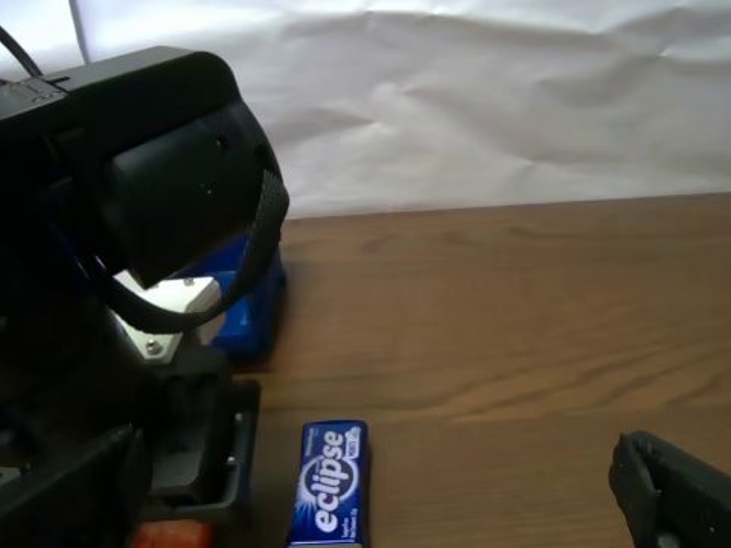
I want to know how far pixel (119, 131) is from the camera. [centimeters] The depth is 14.3cm.
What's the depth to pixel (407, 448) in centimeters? 30.1cm, roughly.
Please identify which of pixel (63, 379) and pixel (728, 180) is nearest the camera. I'd say pixel (63, 379).
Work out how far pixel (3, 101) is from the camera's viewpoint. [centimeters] 13.4cm or so.
